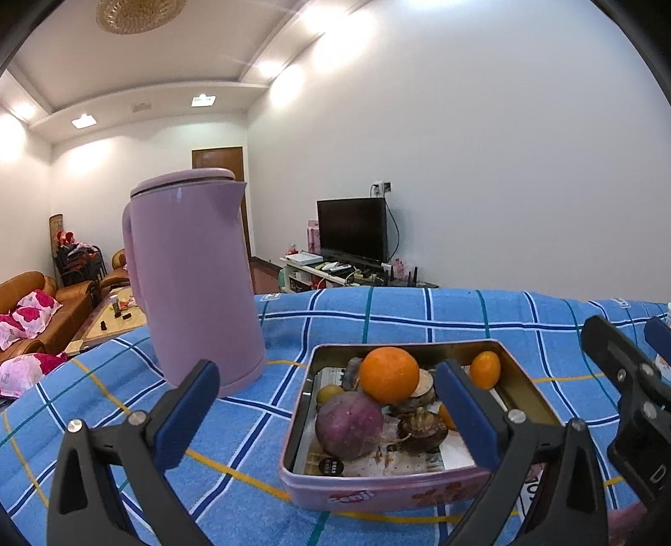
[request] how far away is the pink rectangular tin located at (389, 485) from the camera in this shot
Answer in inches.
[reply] 4.2 in
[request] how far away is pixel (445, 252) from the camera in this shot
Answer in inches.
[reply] 58.6 in
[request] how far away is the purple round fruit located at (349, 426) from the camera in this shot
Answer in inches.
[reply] 6.0 in
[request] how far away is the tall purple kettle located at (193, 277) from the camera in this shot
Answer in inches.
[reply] 8.3 in
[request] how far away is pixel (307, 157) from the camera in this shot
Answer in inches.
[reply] 99.4 in
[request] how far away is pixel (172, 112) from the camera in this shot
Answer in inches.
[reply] 119.0 in
